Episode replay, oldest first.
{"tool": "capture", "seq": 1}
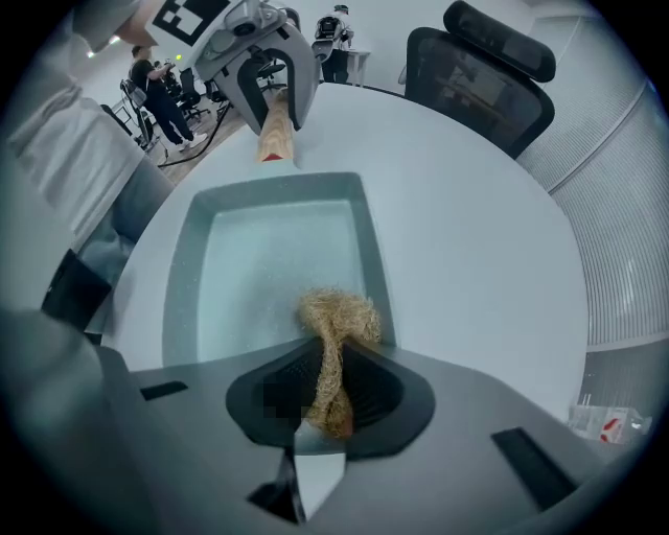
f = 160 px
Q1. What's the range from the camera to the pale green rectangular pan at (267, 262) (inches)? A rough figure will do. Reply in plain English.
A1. From the lens, the pale green rectangular pan at (267, 262) is about 5 in away.

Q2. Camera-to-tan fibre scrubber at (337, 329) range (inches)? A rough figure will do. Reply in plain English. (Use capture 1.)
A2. The distance between the camera and the tan fibre scrubber at (337, 329) comes out to 4 in.

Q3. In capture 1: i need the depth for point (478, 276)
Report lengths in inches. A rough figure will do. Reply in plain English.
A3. The camera sees point (478, 276) at a depth of 5 in.

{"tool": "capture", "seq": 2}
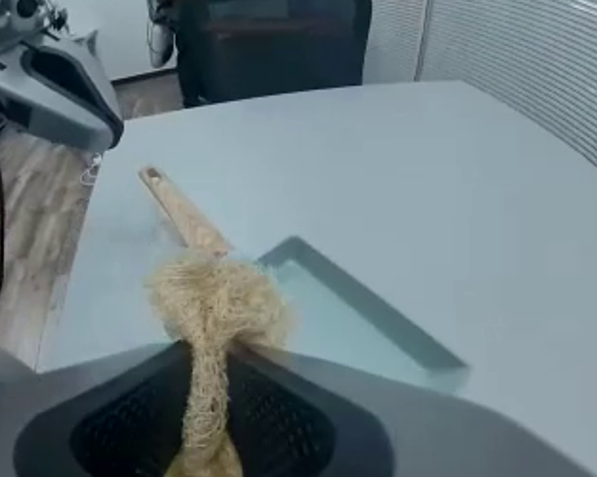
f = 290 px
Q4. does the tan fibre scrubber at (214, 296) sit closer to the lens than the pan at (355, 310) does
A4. yes

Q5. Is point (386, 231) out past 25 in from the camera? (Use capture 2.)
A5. no

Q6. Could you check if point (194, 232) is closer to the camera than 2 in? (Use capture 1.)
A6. no

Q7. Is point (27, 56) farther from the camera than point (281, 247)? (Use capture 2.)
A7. no

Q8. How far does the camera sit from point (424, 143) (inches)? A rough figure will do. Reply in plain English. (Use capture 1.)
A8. The camera is separated from point (424, 143) by 8 in.

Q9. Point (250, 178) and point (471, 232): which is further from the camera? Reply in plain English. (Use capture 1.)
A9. Comparing point (250, 178) with point (471, 232), the object at greater depth is point (471, 232).

